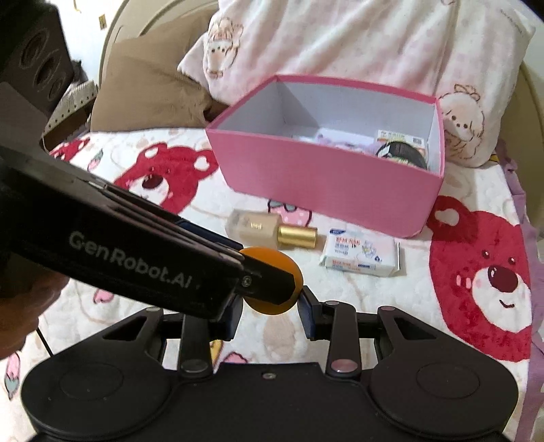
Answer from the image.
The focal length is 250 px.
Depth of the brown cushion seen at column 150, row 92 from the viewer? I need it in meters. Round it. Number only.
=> 0.53
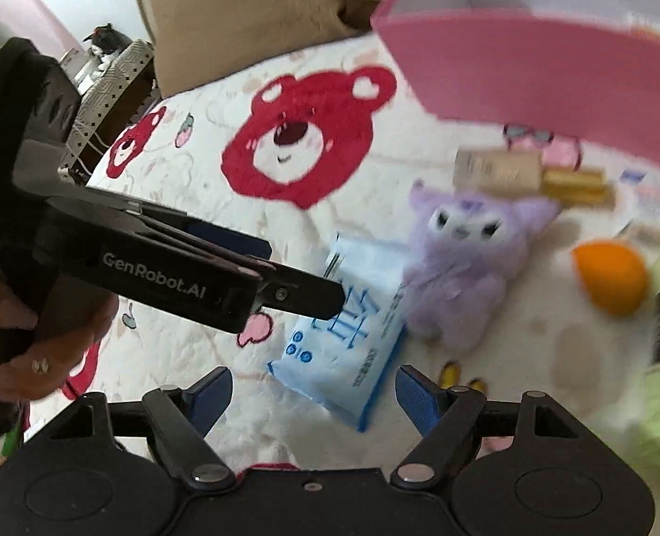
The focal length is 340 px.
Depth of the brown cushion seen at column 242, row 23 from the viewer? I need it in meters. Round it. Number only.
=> 0.47
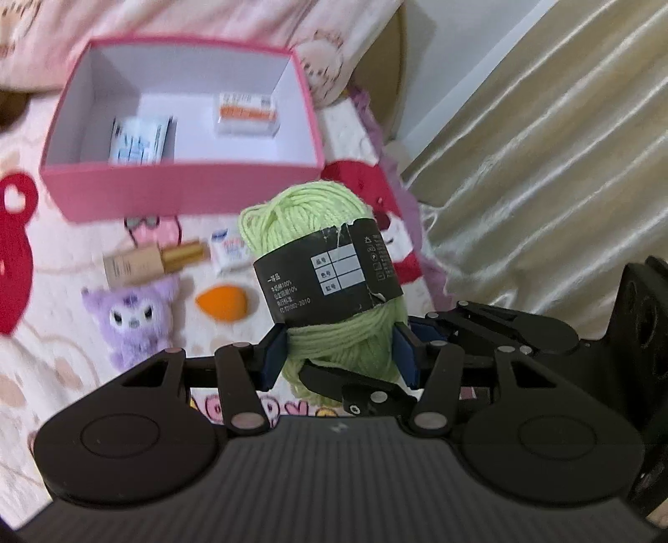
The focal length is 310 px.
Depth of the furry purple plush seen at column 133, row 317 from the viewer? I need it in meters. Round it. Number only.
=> 0.23
